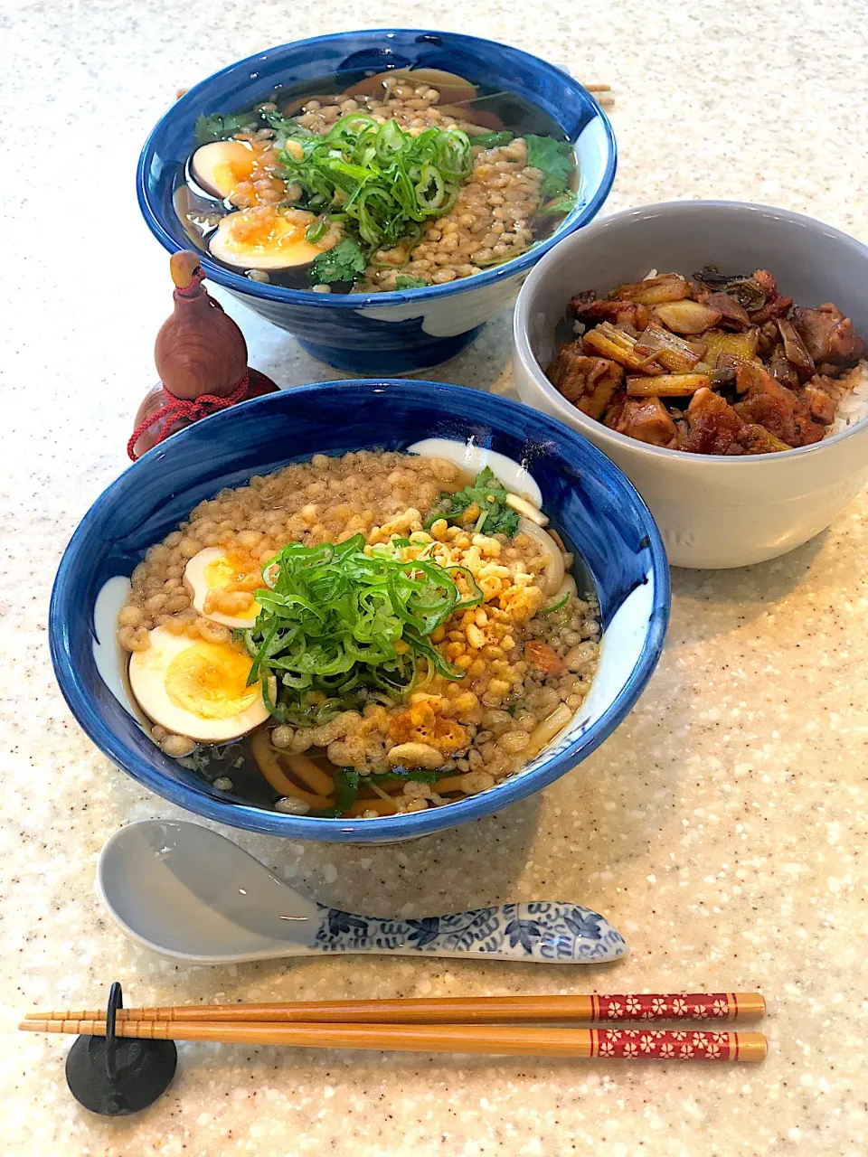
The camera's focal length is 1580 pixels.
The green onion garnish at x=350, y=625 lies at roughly 49.6 cm from the camera.
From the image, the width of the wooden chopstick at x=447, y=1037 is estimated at 0.7 cm.
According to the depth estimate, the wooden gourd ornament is 57.8 cm from the camera.
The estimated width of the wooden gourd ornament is 4.7 cm.
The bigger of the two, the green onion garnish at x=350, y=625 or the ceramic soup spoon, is the ceramic soup spoon.
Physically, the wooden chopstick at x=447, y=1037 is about 21.9 cm in length.
